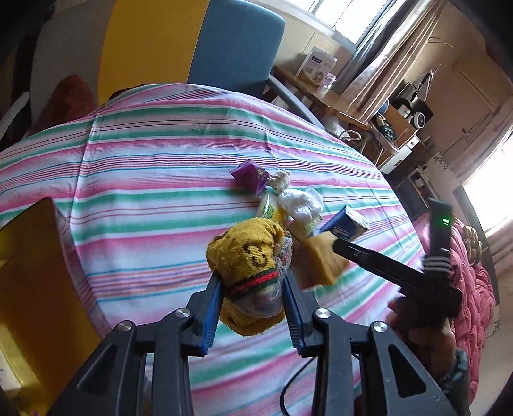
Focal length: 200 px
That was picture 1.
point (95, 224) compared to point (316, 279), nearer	point (95, 224)
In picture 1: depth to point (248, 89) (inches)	30
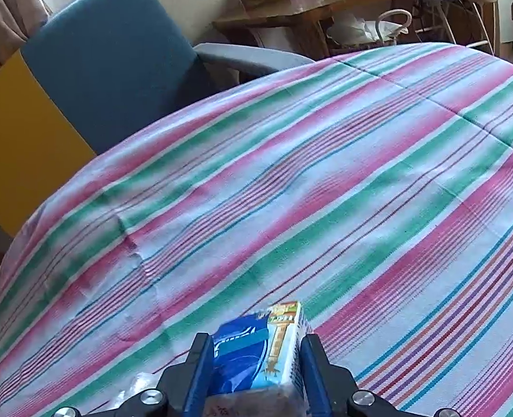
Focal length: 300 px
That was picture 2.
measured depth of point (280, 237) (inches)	8
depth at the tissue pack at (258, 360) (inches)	4
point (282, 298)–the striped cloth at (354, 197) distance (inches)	4
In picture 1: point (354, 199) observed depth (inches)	17
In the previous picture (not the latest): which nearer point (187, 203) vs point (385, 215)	point (187, 203)
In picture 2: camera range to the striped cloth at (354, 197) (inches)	8
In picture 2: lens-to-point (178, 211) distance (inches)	11
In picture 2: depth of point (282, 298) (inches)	7
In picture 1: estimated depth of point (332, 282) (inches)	10
